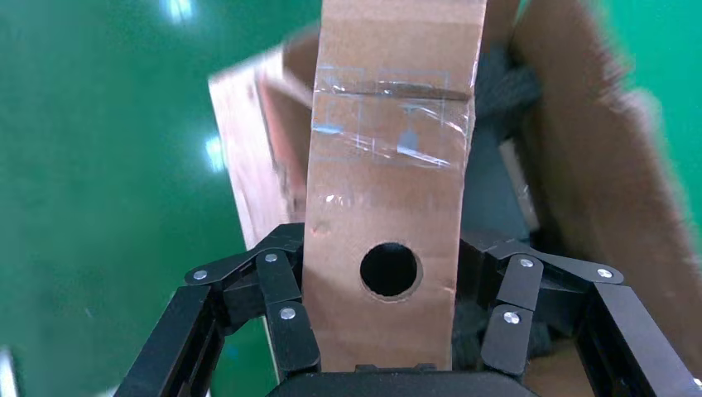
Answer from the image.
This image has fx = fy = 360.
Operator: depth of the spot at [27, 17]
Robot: About 64.7 cm.
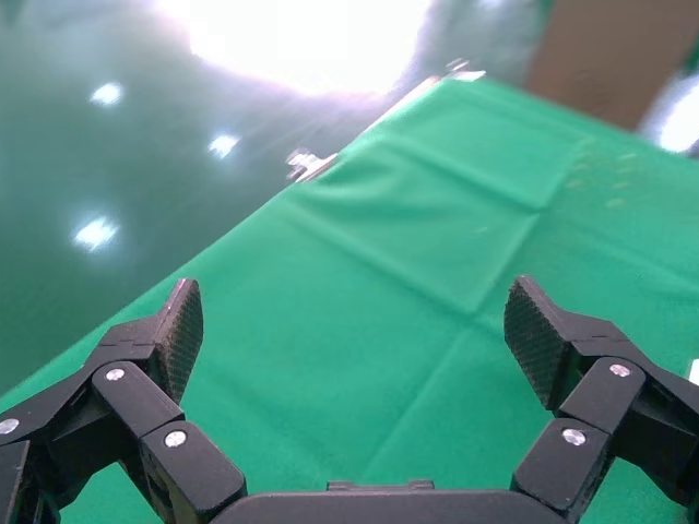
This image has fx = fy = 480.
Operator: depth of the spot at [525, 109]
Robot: About 103.1 cm.
